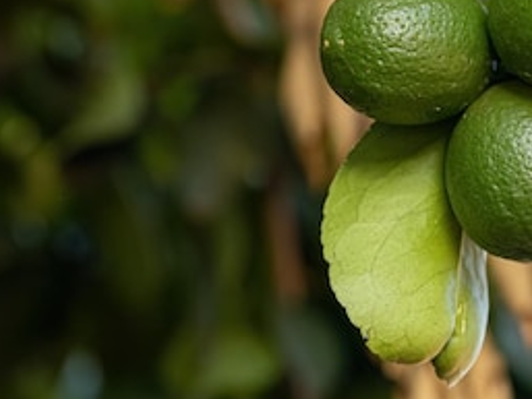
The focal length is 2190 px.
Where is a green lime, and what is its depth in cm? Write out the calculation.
Pixel: (406, 46)
Edges: (319, 40), (491, 54)
Span in the image = sqrt((491 - 319)^2 + (54 - 40)^2) = 173 px
Physical span ≈ 4.3 cm
Distance = focal length * physical span / span in the image = 2190 * 4.3 / 173 = 54.4 cm
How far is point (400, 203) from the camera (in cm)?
54.3
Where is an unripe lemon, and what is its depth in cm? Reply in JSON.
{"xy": [528, 172], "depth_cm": 51.7}
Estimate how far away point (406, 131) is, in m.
0.57
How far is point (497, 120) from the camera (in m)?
0.54
